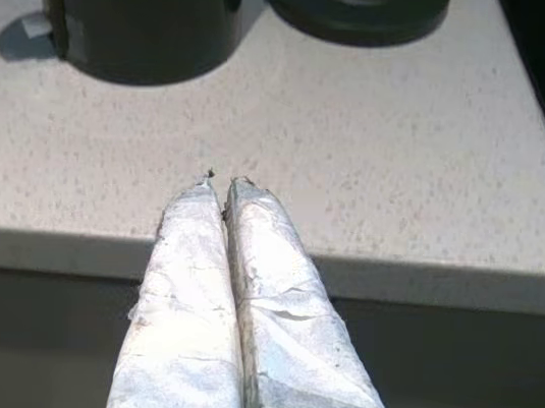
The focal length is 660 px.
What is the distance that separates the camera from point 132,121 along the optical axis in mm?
430

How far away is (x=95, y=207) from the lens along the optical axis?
37.2 centimetres

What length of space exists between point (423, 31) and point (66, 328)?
0.34 metres

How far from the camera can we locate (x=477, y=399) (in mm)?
522

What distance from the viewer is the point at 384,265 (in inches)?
14.33

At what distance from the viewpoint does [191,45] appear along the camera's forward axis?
17.61 inches

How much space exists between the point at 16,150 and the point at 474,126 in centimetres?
28.8

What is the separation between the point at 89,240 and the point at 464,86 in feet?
0.89

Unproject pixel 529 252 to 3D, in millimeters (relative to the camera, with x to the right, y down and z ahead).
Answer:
(132, 27, 371)

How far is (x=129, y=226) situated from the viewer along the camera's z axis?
0.36m

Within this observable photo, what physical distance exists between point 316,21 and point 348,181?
0.508 feet

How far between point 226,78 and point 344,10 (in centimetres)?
10.5

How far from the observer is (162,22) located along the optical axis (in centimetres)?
42.8

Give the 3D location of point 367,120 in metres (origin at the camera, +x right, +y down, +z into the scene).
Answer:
(0.058, -0.052, 0.440)

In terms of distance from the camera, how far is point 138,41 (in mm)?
434

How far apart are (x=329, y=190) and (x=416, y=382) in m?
0.19

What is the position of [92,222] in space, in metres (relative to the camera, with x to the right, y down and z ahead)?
(-0.102, 0.010, 0.363)

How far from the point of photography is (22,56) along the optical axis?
1.552ft
